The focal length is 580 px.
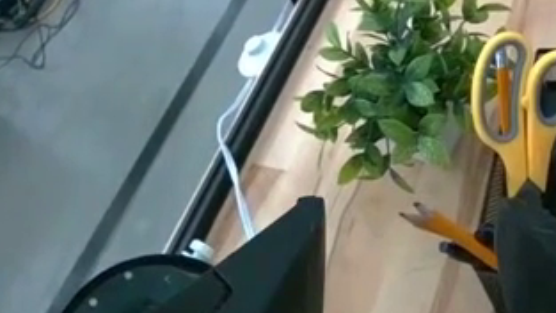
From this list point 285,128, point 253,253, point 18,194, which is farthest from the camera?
point 18,194

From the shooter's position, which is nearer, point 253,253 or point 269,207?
point 253,253

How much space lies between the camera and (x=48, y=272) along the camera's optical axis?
1.949 m

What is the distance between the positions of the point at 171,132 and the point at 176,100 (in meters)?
0.144

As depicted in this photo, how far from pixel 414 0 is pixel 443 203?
0.176 meters

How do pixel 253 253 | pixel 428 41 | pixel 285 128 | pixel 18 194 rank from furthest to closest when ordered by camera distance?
pixel 18 194 > pixel 285 128 > pixel 428 41 > pixel 253 253

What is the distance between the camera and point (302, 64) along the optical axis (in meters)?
0.629

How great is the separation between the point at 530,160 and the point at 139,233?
1644mm

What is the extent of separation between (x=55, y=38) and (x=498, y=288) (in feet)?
8.943

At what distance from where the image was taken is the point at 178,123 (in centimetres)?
206.8

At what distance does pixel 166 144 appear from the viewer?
2.032m

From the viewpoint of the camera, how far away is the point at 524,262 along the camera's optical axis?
8.6 cm

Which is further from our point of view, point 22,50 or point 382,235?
point 22,50

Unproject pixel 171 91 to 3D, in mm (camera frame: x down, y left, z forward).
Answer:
(-241, 380, 2174)

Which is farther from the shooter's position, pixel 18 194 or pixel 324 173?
pixel 18 194

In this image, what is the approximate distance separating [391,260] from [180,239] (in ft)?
0.662

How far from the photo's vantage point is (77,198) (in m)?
2.081

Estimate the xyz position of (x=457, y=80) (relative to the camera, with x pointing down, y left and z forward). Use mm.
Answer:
(-54, -129, 396)

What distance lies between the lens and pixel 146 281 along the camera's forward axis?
341mm

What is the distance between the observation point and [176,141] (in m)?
2.018

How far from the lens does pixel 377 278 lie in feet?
1.510

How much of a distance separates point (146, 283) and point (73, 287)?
1649mm

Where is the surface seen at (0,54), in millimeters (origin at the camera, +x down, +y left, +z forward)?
(-489, 1292, 2894)
